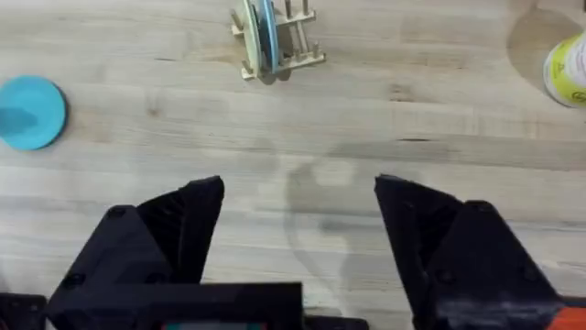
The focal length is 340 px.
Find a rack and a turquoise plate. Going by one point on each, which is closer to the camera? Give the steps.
Rack: pixel (273, 39), depth: about 40.9 cm
Turquoise plate: pixel (29, 113), depth: about 52.2 cm
Comparison: 40.9 < 52.2
Closer: rack
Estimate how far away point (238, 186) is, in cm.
51.7
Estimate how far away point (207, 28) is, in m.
0.523
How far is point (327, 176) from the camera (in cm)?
51.4
